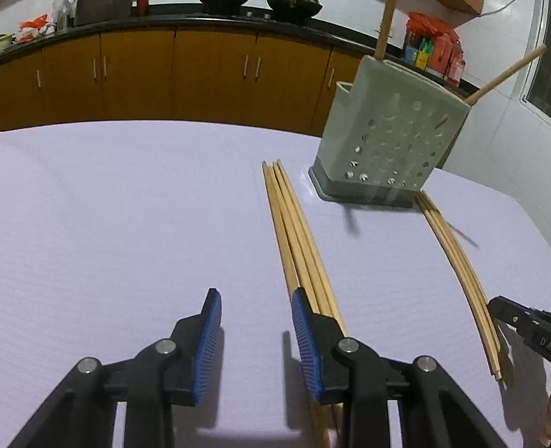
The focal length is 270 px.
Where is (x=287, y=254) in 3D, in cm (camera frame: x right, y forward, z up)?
(0.9, 20.0, -2.3)

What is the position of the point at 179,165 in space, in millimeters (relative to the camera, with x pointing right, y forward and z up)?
(-97, 256, 60)

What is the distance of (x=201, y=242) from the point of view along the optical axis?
0.632 ft

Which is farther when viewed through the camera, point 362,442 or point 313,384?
point 313,384

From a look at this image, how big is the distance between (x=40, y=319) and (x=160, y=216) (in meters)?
0.126

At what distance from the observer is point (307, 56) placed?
1142mm

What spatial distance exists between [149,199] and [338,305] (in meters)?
0.177

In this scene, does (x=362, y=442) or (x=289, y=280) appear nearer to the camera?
(x=362, y=442)

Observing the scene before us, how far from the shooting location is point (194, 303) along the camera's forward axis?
0.511 feet

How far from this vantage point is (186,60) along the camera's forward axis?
3.448ft

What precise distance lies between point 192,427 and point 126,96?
4.746ft

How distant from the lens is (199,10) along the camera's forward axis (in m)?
1.234

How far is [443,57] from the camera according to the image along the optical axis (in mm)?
1315

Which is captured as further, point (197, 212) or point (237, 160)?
point (237, 160)

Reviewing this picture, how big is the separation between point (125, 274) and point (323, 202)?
19.1cm

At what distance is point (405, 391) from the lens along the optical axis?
6.5 cm

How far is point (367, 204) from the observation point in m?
0.278
